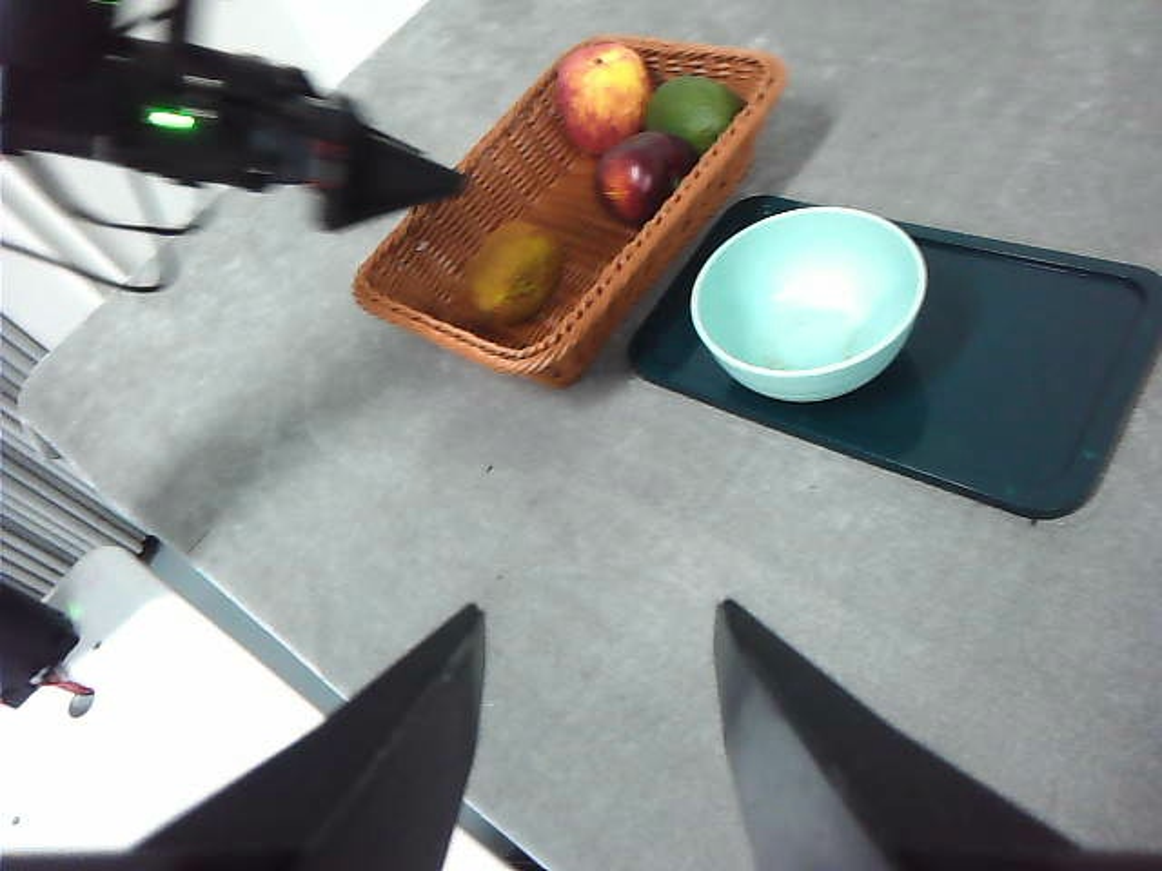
From the image, the width of the golden oval fruit is estimated at 7.2 cm.
Of the pair the counter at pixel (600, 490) and the apple, the one farther out is the apple.
The distance separating the counter and the golden oval fruit at pixel (514, 267) is roughly 15.9 cm.
The distance from the camera to the golden oval fruit is 52.6 cm.
